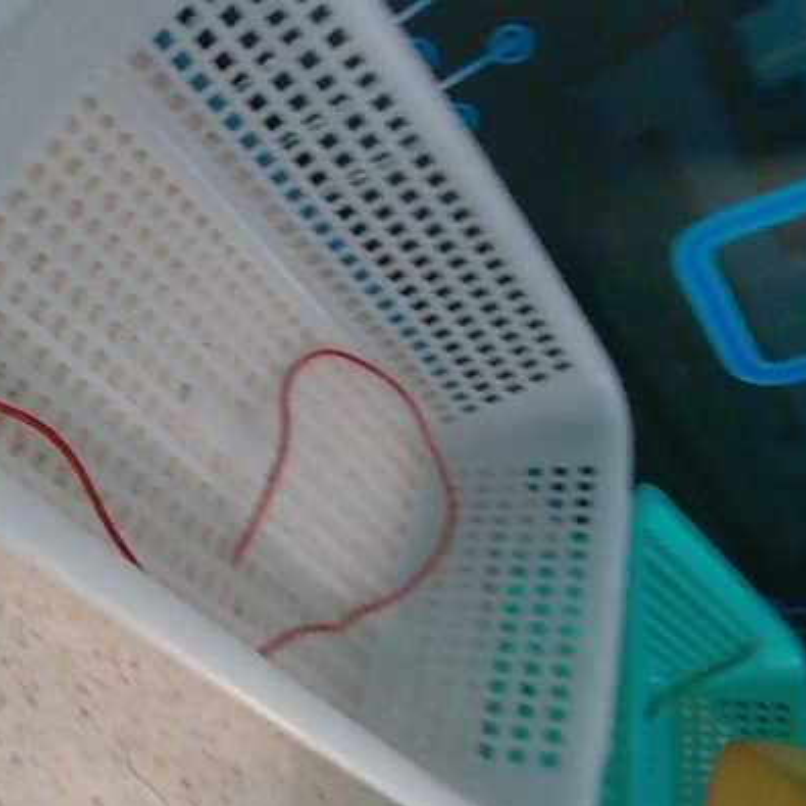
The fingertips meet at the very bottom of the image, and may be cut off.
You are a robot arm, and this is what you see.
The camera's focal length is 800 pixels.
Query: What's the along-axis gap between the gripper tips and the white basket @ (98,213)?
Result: about 261 mm
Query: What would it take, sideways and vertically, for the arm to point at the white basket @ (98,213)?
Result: left by 86 mm; up by 27 mm
